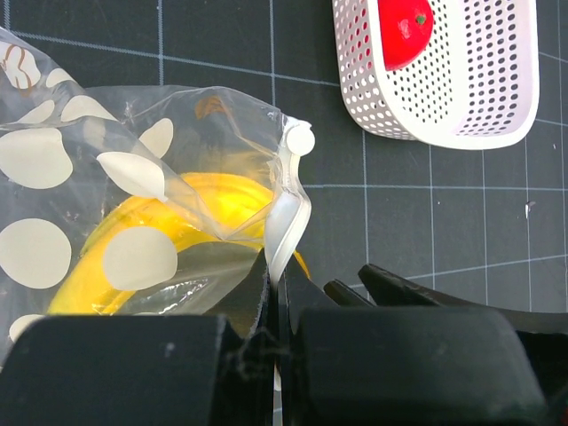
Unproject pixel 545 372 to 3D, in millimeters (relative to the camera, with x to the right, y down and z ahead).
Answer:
(103, 62, 136)

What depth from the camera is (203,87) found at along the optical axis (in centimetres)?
30.6

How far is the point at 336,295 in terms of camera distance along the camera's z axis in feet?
0.676

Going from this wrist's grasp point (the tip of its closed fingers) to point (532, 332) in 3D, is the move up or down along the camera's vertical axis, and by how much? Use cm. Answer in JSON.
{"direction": "down", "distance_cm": 3.0}

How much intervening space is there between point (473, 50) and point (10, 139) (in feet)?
1.631

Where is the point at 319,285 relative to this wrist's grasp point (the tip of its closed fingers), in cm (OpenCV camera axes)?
(3.8, 5.4, 20.7)

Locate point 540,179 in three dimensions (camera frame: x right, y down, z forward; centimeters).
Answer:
(40.2, -5.5, 54.1)

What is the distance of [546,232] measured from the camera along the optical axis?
54.5 cm

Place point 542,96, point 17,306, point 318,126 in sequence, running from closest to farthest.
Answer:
1. point 17,306
2. point 318,126
3. point 542,96

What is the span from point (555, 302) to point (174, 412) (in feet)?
2.292

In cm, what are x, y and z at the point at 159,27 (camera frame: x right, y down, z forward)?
(-10.6, -15.7, 29.0)

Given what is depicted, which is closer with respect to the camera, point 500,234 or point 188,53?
point 188,53

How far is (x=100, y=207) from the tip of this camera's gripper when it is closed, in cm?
17.3

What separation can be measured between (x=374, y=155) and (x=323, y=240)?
11.5cm

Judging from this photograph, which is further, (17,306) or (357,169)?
(357,169)

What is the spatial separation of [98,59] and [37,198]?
0.117m

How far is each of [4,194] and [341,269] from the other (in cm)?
29.4

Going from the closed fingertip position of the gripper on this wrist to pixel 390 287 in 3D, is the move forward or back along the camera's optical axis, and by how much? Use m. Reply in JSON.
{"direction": "forward", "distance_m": 0.063}

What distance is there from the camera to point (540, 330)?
142 mm

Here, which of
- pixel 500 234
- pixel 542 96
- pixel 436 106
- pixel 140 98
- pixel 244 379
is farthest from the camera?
pixel 542 96

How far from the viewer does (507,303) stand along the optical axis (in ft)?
1.629

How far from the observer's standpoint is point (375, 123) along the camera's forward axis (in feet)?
1.130

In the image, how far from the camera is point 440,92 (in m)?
0.434

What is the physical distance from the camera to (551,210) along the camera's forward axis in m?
0.553

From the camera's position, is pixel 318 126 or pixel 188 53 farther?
pixel 318 126

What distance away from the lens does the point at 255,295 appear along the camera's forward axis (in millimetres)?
94

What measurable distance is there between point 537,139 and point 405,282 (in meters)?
0.488
